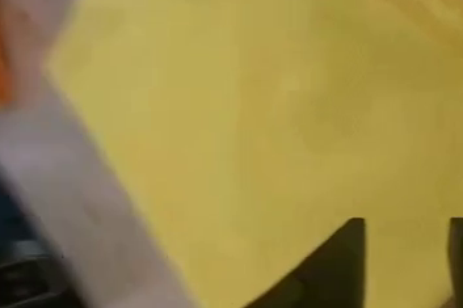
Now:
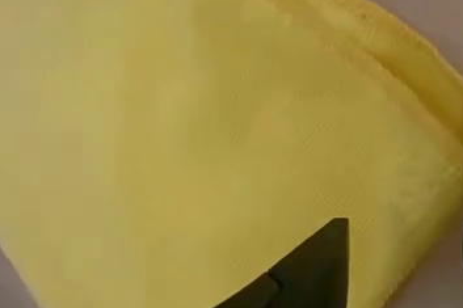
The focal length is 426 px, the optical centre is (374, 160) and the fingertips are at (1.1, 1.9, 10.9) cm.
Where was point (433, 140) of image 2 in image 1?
out of view
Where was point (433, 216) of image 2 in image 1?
out of view
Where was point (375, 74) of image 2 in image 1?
out of view
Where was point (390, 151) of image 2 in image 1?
out of view
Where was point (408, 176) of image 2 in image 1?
out of view
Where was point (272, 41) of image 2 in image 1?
[383, 35]
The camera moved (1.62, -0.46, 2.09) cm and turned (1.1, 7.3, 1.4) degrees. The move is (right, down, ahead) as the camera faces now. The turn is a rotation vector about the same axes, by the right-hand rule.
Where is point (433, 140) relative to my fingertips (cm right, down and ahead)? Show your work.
In image 1: out of view, so can't triangulate
Estimated depth ≈ 11.9 cm
Right of the camera = (x - centre x) × depth / focal length = (433 - 374) × 11.9 / 426 = 1.6 cm
Down from the camera = (y - centre y) × depth / focal length = (140 - 160) × 11.9 / 426 = -0.6 cm
Offset = (right, down, depth) - fingertips = (1.6, -0.6, 11.9) - (1.1, 1.9, 10.9) = (0.5, -2.5, 1.0) cm
Between the fingers? no
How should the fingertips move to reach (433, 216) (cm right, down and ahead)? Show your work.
In image 1: out of view, so can't triangulate
Estimated depth ≈ 12.1 cm
Right of the camera = (x - centre x) × depth / focal length = (433 - 374) × 12.1 / 426 = 1.7 cm
Down from the camera = (y - centre y) × depth / focal length = (216 - 160) × 12.1 / 426 = 1.6 cm
Offset = (right, down, depth) - fingertips = (1.7, 1.6, 12.1) - (1.1, 1.9, 10.9) = (0.6, -0.3, 1.2) cm
Between the fingers? maybe
